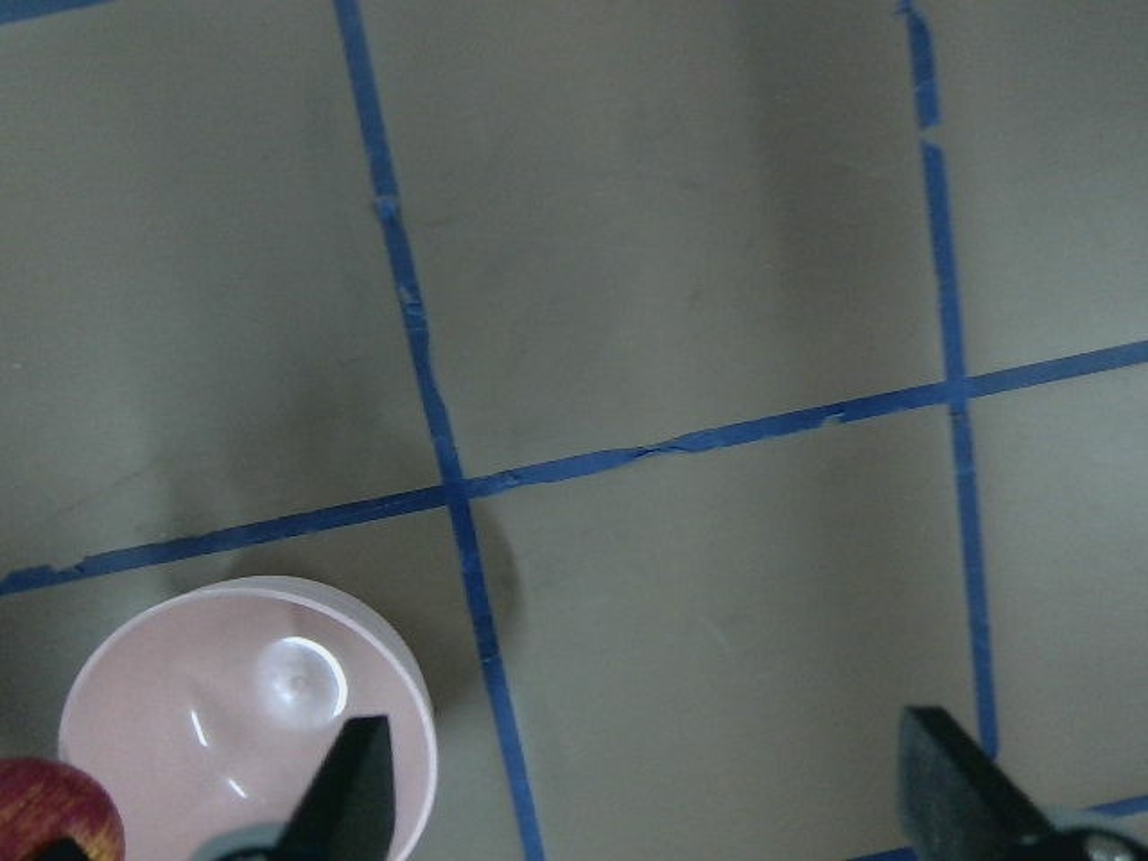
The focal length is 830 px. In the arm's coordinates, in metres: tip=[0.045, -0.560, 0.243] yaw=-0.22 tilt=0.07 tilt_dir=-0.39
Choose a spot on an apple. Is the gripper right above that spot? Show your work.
Apple: pixel (54, 802)
Spot straight below the gripper: (573, 502)
Offset right in the image ≈ -0.179 m
Offset up in the image ≈ -0.071 m
Image right, in the arm's axes = (cos(yaw), sin(yaw)) = (cos(-0.22), sin(-0.22)) = (0.976, -0.218)
Image up, in the arm's axes = (-sin(yaw), cos(yaw)) = (0.218, 0.976)
Move = offset right × image right + offset up × image up = -0.179 × (0.976, -0.218) + (-0.071) × (0.218, 0.976) = (-0.190, -0.030) m
New position = tip + move = (0.045, -0.560) + (-0.190, -0.030) = (-0.145, -0.590) m
Length of the move = √((-0.190)² + (-0.030)²) = 0.192 m
Lined up (within 0.02 m)? 0.192 ≥ 0.02, so no
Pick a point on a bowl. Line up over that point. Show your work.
Bowl: pixel (205, 713)
Spot straight below the gripper: (573, 502)
Offset right in the image ≈ -0.180 m
Offset up in the image ≈ -0.100 m
Image right, in the arm's axes = (cos(yaw), sin(yaw)) = (cos(-0.22), sin(-0.22)) = (0.976, -0.218)
Image up, in the arm's axes = (-sin(yaw), cos(yaw)) = (0.218, 0.976)
Move = offset right × image right + offset up × image up = -0.180 × (0.976, -0.218) + (-0.100) × (0.218, 0.976) = (-0.197, -0.058) m
New position = tip + move = (0.045, -0.560) + (-0.197, -0.058) = (-0.152, -0.618) m
Length of the move = √((-0.197)² + (-0.058)²) = 0.205 m
Lined up before the move (within 0.02 m)? 0.205 ≥ 0.02, so no
